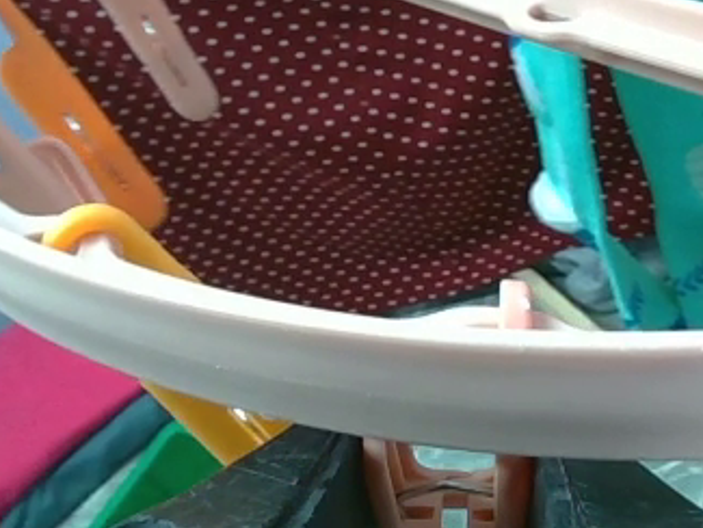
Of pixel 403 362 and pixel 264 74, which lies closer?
pixel 403 362

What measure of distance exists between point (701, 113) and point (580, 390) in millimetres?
399

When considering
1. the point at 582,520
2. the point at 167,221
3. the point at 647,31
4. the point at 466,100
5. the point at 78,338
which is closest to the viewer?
the point at 582,520

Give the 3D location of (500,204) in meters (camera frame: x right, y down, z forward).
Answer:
(0.111, -0.044, 0.620)

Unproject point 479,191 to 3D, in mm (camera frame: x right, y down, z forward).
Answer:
(93, -52, 607)

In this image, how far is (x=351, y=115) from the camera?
0.557 m

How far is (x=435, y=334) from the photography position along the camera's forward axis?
83 mm

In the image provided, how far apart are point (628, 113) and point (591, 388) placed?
40.5 cm

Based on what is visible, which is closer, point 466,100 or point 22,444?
point 466,100

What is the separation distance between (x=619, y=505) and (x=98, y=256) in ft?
0.224

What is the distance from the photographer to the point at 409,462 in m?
0.116

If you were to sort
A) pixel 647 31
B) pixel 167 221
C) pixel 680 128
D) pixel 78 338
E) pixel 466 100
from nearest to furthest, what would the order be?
pixel 78 338 < pixel 647 31 < pixel 680 128 < pixel 466 100 < pixel 167 221

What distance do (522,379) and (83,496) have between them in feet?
2.320

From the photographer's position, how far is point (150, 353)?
4.01 inches

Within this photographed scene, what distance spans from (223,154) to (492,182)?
0.611 feet

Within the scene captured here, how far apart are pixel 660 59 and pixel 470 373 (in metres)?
0.083

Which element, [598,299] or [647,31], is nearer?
[647,31]

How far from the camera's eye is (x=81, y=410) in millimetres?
734

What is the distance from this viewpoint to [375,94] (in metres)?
0.549

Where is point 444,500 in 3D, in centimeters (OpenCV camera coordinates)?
(1.3, 3.3, 11.8)

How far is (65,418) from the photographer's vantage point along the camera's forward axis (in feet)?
2.412

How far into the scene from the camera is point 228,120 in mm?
567

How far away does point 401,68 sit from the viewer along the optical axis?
1.771ft
